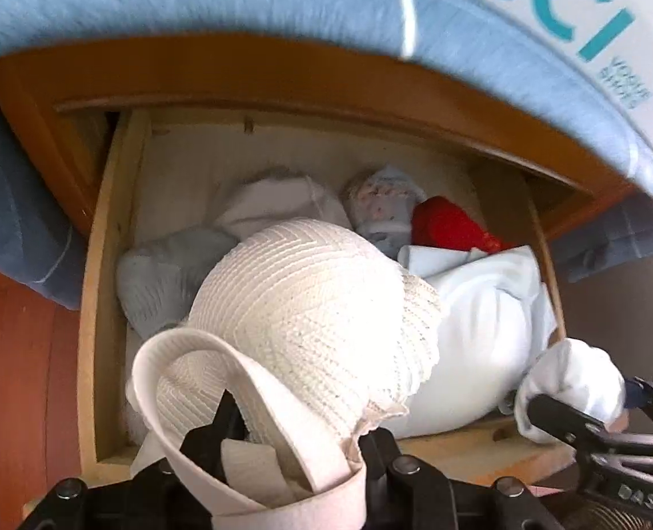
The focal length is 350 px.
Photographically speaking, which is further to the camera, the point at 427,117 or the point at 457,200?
the point at 457,200

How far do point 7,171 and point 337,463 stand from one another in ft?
0.706

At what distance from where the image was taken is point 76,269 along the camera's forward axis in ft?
0.811

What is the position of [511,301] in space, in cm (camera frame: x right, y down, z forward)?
(13.5, 2.3, 23.0)

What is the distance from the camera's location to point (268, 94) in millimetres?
156

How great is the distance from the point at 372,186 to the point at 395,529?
27.5 cm

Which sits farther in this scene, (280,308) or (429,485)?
(280,308)

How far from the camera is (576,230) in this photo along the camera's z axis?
28.9 cm

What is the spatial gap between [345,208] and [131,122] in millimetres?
193

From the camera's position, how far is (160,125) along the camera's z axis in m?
0.292

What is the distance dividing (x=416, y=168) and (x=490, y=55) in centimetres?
29.8

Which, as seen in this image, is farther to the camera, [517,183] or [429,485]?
[517,183]

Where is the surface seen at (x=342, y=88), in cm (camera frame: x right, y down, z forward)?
(1.0, -8.6, 15.6)

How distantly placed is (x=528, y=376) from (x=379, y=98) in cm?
17.7

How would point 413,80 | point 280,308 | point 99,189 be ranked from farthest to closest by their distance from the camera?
1. point 99,189
2. point 413,80
3. point 280,308

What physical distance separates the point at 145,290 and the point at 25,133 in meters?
0.126

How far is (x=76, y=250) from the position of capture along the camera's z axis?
0.787 ft

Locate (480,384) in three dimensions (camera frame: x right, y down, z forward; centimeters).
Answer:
(10.3, 7.5, 20.6)

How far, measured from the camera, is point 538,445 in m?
0.167

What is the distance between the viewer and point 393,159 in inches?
14.30

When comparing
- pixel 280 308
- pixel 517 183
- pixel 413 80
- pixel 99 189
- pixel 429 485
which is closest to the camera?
pixel 429 485

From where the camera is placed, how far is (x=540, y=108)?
9.1 centimetres

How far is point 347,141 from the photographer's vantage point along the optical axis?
1.156 feet
